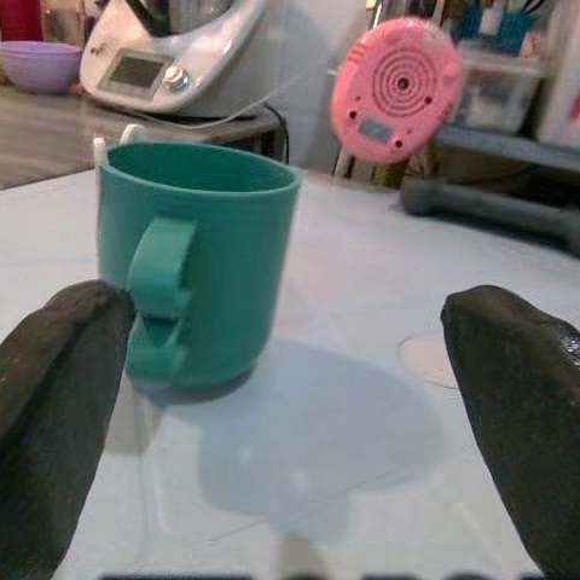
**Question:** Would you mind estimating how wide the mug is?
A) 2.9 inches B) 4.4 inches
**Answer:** A)

